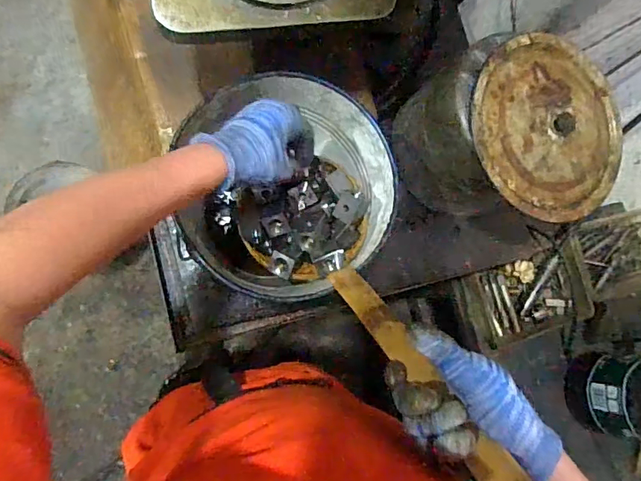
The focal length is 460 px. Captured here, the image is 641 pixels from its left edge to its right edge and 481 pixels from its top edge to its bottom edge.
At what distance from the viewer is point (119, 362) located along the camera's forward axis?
127.1 centimetres

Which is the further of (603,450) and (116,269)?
(116,269)

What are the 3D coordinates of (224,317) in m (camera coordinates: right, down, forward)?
(-0.144, 0.115, 0.686)

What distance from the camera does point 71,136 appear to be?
123.6cm

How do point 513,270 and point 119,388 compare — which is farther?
point 119,388

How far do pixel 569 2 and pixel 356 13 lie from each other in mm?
762

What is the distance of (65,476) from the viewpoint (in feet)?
3.97

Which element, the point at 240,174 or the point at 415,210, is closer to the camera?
the point at 240,174

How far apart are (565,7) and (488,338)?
2.439ft

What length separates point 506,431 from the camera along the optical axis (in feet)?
1.01

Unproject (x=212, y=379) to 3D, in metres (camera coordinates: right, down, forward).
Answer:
(-0.159, 0.205, 0.675)

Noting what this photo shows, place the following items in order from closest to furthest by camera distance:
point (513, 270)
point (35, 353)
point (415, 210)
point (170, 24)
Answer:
1. point (170, 24)
2. point (415, 210)
3. point (513, 270)
4. point (35, 353)

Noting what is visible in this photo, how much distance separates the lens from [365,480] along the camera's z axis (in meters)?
0.30

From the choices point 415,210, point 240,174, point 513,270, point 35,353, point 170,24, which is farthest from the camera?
point 35,353

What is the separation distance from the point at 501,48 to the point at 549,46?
0.268ft

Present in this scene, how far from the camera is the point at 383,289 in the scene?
78.6 centimetres

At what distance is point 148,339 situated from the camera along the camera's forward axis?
4.320 feet

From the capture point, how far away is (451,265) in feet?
2.63

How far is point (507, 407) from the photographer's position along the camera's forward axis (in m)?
0.31

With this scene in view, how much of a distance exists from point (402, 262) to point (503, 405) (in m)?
0.48

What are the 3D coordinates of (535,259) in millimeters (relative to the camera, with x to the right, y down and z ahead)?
(467, 42, 1018)

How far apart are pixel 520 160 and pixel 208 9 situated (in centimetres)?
42.7

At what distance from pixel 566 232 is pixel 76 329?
1.26 metres
